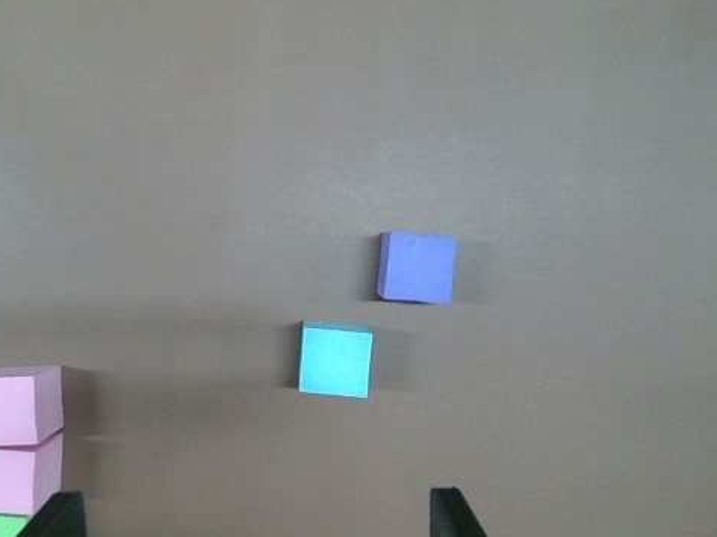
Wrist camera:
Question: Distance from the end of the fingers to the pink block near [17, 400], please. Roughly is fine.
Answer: About 44 centimetres.

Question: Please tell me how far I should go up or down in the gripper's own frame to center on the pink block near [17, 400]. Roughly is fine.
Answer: 8 centimetres down.

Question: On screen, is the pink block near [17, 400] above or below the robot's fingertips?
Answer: Above.

